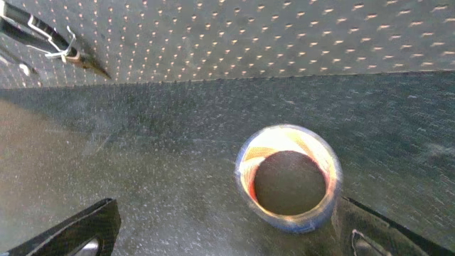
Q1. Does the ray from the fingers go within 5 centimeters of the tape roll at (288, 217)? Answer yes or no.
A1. no

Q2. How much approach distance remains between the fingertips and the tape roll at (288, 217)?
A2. 2.3 inches

